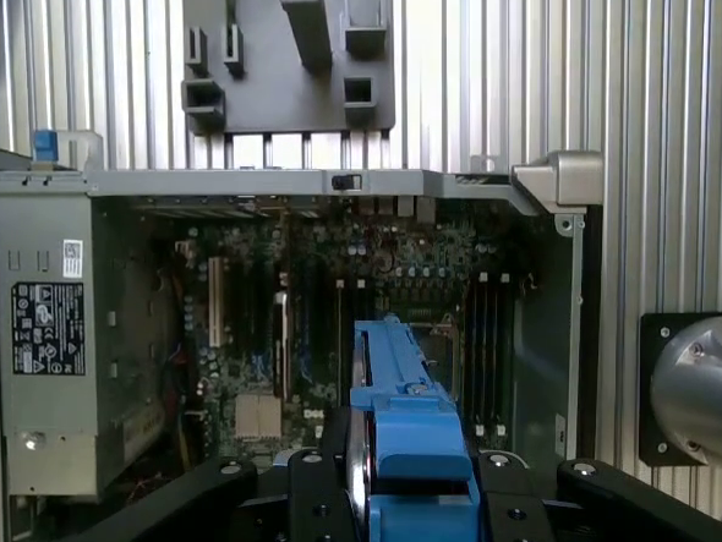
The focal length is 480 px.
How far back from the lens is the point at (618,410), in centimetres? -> Approx. 50 cm.
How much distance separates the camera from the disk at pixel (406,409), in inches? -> Approx. 4 in.
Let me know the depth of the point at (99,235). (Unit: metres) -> Approx. 0.33 m.
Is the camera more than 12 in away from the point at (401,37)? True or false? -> True.
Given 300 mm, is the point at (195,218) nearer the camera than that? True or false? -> False.
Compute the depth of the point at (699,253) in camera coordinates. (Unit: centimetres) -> Approx. 49 cm.
